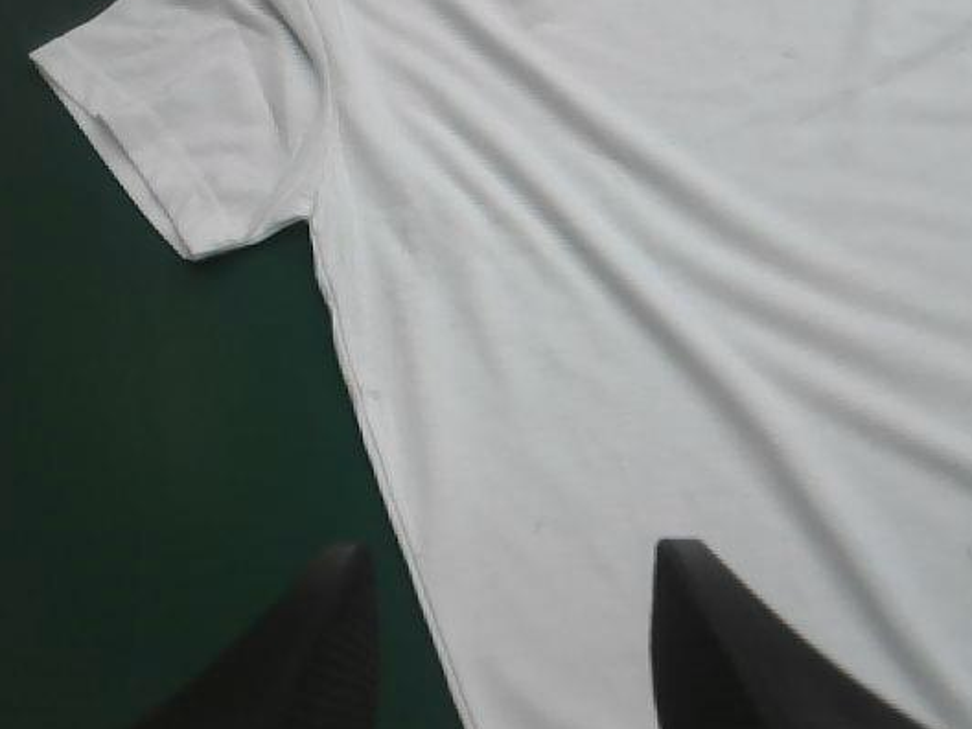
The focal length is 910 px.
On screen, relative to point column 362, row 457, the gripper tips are lower.
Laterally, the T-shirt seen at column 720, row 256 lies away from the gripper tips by 9.2 cm to the right.
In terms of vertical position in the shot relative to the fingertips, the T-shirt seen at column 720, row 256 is further up.
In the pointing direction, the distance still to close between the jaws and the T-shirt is 27.7 cm.
